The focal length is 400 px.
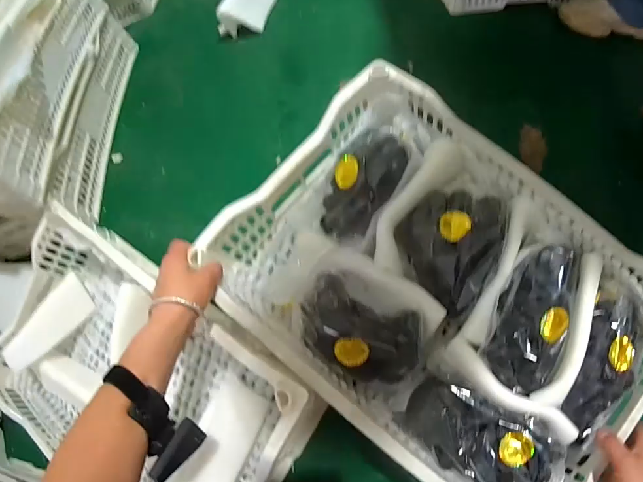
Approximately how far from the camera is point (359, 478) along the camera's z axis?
0.475 metres

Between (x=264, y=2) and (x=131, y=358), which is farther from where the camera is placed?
(x=264, y=2)

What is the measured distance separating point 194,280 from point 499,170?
1.193 ft

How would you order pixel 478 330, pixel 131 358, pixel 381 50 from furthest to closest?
pixel 381 50
pixel 478 330
pixel 131 358

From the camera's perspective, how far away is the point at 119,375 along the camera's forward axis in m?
0.305

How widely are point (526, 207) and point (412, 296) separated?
0.172m

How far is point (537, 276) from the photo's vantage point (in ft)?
1.308

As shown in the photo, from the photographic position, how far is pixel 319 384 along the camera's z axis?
394 mm

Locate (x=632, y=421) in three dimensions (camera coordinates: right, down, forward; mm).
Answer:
(334, 191, 306)

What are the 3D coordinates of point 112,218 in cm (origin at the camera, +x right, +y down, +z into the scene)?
(-40.1, -5.1, 69.4)

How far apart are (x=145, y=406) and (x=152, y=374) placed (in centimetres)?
3.0

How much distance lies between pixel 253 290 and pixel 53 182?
42.6cm

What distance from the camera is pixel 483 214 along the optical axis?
17.14 inches

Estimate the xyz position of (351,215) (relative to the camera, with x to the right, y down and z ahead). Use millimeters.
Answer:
(36, -31, 481)

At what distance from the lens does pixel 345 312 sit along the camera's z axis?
1.449 feet

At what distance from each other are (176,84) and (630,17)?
94.6 centimetres

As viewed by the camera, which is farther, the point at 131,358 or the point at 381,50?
the point at 381,50

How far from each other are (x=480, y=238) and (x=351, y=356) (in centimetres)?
19.6

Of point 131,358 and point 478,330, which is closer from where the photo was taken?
point 131,358

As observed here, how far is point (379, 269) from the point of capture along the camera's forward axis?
1.525 ft

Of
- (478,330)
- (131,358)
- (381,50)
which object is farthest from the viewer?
(381,50)

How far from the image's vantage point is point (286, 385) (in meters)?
0.381

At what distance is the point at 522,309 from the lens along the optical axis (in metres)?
0.404
